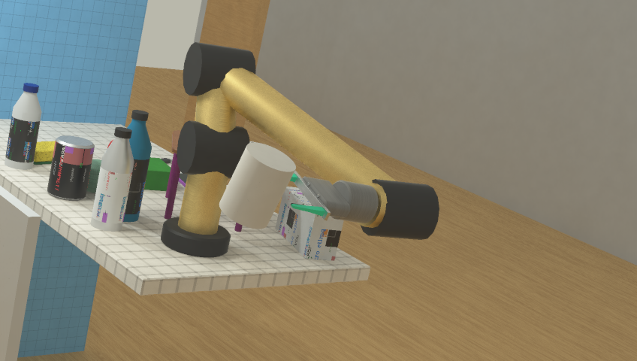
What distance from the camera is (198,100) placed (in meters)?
2.024

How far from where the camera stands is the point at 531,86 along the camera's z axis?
5630 millimetres

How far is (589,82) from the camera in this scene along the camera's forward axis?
211.99 inches

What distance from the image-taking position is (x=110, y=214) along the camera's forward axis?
2.047m

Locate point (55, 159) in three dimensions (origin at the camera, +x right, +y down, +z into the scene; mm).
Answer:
(-498, -41, 2166)

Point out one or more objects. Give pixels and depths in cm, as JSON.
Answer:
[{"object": "can", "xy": [70, 168], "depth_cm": 215.8}, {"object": "box", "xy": [307, 228], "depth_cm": 215.5}]

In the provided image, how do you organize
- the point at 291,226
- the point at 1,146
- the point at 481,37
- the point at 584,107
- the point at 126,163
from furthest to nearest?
the point at 481,37 > the point at 584,107 > the point at 1,146 > the point at 291,226 > the point at 126,163

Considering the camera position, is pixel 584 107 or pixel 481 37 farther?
pixel 481 37

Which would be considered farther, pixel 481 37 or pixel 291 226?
pixel 481 37

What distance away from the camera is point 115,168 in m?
2.026

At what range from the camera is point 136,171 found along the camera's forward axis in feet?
6.912

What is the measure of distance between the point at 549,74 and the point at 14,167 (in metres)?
3.712

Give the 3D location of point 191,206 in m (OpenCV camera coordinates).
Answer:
(-0.224, 0.046, 2.029)

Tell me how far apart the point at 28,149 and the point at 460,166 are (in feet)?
12.775

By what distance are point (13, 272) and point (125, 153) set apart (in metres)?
0.384

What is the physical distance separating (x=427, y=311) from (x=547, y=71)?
2025 millimetres

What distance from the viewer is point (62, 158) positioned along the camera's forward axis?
2.155 meters

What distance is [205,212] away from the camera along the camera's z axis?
2030 mm
